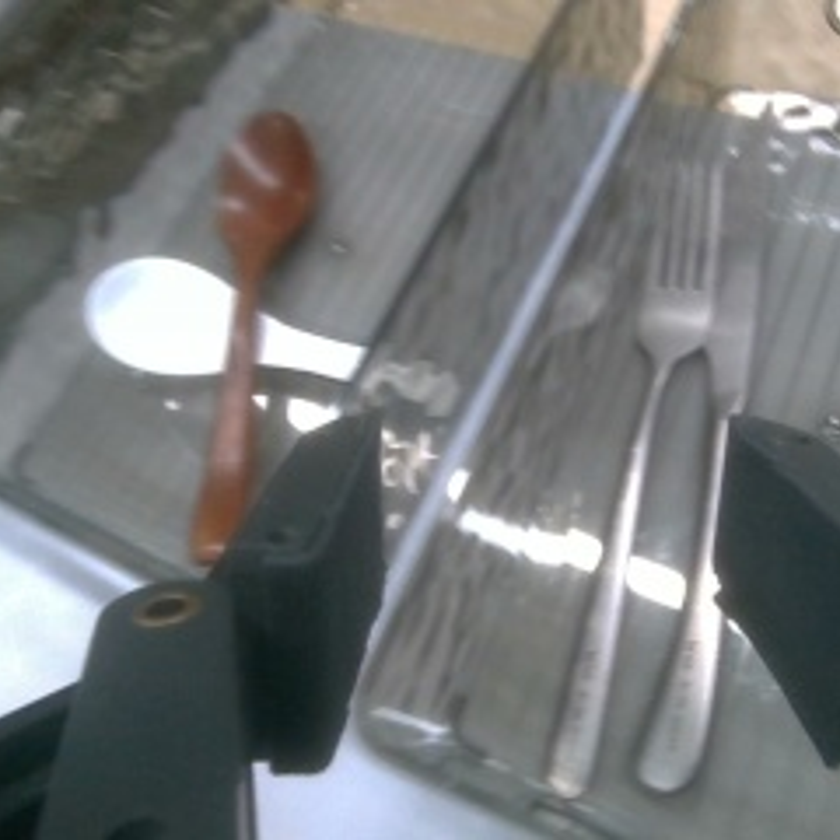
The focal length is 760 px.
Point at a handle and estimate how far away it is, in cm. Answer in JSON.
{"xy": [582, 712], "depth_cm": 21.0}
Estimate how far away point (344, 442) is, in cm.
9.3
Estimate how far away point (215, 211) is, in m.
0.31
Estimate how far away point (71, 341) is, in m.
0.29
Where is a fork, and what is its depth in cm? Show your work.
Position in the image: (677, 306)
Endpoints: (579, 792), (701, 174)
Size in pixels = √((701 − 579)² + (792 − 174)²) = 630 px
Real size ≈ 20.8 cm
Distance from the camera = focal length × real size / size in pixels = 760 × 20.8 / 630 = 25.1 cm
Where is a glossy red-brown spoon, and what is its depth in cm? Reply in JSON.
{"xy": [267, 166], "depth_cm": 28.4}
